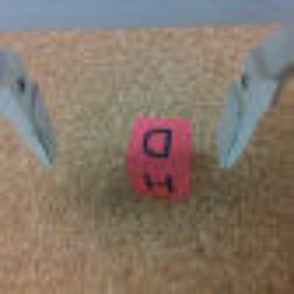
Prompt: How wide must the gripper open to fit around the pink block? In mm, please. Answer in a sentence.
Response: Width-wise, the pink block comes in at 34 mm.

